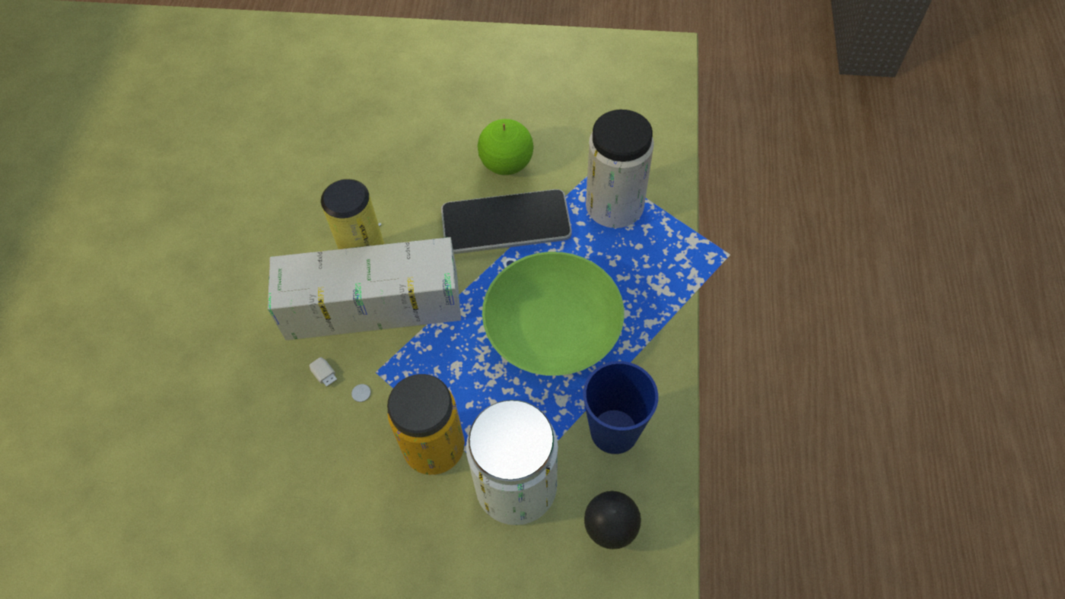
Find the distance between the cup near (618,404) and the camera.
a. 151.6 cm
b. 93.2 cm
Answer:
b. 93.2 cm
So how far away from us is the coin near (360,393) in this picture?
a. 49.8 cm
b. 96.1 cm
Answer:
b. 96.1 cm
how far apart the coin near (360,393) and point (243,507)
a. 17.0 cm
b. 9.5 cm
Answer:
a. 17.0 cm
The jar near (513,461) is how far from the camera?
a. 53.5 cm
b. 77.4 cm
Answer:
b. 77.4 cm
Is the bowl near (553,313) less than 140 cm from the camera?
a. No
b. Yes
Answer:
b. Yes
